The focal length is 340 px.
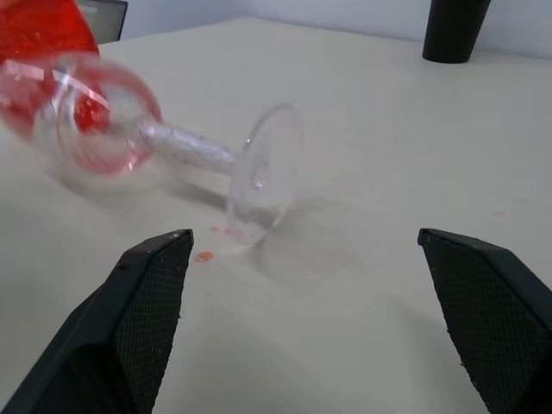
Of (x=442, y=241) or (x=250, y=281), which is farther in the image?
(x=250, y=281)

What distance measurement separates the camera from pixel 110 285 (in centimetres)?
6.6

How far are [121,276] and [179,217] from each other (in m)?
0.147

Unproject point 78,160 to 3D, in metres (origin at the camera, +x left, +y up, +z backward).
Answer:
(0.123, 0.029, -0.213)

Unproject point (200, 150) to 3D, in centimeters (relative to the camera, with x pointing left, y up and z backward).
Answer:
(4.5, 3.5, -20.8)

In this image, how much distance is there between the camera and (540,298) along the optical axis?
0.063 metres

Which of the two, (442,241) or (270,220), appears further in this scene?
(270,220)

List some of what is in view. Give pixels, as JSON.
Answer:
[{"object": "wine glass", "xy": [185, 151]}]

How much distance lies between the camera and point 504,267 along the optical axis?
0.070 metres

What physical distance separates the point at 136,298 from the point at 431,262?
0.259ft

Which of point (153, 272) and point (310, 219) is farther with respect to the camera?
point (310, 219)

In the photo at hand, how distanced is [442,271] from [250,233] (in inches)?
4.68

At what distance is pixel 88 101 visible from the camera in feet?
0.651

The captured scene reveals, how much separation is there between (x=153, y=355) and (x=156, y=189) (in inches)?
7.12

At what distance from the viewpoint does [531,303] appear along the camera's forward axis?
0.061m

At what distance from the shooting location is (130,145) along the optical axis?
224 mm

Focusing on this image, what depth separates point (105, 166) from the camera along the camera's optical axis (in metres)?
0.222

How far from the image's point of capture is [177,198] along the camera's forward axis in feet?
0.750
